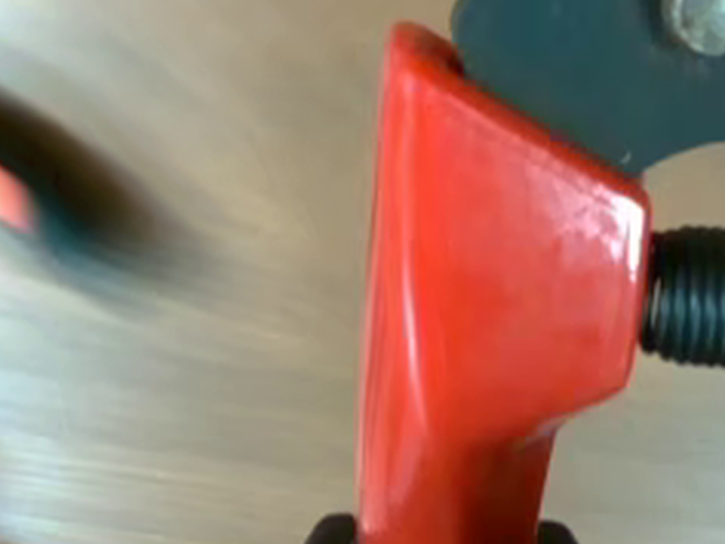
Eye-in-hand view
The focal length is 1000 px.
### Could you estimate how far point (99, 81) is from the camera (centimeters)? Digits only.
19.3

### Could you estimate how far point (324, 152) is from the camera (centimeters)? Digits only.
19.0

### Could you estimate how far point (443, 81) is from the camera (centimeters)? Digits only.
6.9

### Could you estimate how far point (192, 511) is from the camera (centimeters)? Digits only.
21.5

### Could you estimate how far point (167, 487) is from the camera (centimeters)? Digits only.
21.4

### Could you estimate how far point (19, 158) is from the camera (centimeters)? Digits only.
20.0

